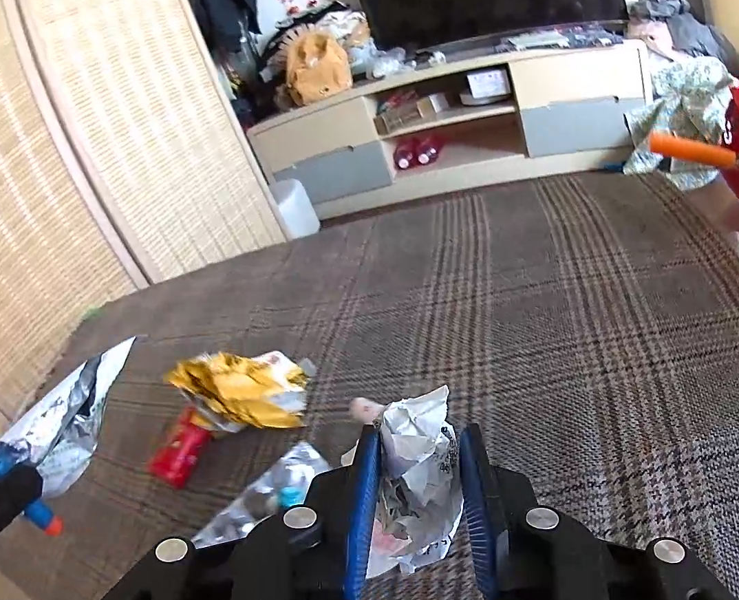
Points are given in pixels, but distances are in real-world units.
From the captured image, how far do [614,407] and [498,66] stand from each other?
1356mm

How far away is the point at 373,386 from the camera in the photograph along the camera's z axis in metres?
0.30

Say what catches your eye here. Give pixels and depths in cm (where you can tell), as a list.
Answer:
- yellow crumpled wrapper (241, 389): 27.5 cm
- silver bag (66, 420)
- folding screen (4, 124)
- plaid-covered table (589, 351): 25.1 cm
- red packet (179, 455): 28.1 cm
- TV stand (451, 111): 141.8 cm

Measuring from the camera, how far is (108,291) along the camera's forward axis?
2.614 feet

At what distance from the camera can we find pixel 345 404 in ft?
0.97

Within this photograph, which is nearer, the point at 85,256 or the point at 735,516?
the point at 735,516

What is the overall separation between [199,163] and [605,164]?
129.9cm

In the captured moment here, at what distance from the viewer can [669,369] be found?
21.3 centimetres

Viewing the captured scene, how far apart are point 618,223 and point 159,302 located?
62.5 cm

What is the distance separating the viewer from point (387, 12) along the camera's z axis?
146.5 centimetres

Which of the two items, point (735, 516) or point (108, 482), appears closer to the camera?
point (735, 516)

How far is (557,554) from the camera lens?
0.198ft

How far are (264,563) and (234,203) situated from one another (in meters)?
1.12

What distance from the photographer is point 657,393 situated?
20.4cm

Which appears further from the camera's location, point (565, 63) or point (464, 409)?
point (565, 63)

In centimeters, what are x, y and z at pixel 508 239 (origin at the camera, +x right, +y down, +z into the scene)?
(13.3, -6.1, 39.4)

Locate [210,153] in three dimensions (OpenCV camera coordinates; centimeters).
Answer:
(-41.9, -38.4, 100.5)

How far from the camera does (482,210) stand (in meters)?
0.46
